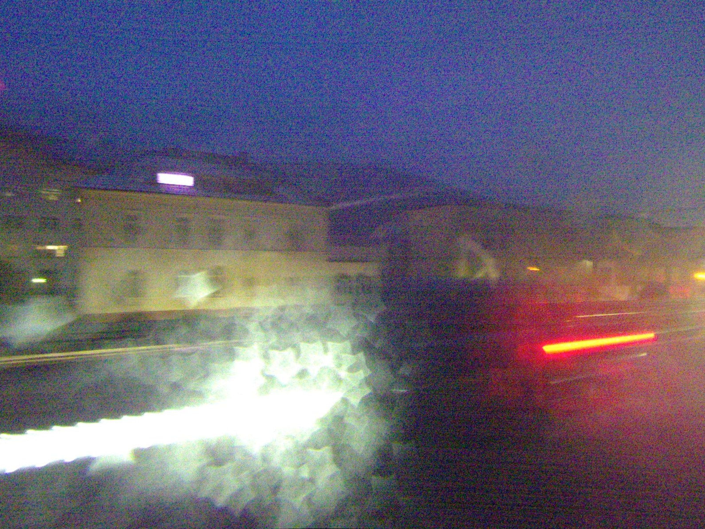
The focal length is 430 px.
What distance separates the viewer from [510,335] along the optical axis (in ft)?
10.9

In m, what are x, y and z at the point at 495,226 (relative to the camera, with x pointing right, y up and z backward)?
(17.36, 4.47, -53.78)

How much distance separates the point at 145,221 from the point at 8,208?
150 feet

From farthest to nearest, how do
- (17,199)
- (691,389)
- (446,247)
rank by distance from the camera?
(17,199) > (446,247) > (691,389)

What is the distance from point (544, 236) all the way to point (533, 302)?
5960cm

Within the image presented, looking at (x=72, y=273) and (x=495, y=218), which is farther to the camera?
(x=72, y=273)

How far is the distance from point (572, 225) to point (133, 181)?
5552cm

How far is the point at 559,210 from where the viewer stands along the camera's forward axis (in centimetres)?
6227

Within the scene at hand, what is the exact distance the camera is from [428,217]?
53.6m

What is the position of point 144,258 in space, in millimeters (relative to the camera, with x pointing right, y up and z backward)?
(-16031, 459, -32594)

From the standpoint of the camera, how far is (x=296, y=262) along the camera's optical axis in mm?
39308

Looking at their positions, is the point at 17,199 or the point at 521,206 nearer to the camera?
the point at 521,206

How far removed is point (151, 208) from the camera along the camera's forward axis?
108ft

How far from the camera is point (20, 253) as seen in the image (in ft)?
205

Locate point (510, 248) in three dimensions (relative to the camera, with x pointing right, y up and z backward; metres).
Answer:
(19.69, 1.85, -55.25)

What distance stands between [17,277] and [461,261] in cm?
4201

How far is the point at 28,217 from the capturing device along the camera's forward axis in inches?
2474

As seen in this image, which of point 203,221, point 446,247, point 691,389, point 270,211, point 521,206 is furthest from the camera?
point 521,206

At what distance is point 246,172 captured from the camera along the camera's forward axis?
40.2 meters

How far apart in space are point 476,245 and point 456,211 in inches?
195

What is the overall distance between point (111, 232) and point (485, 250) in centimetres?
4020

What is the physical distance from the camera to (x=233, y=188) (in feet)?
120

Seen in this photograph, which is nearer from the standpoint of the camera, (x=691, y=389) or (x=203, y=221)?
(x=691, y=389)
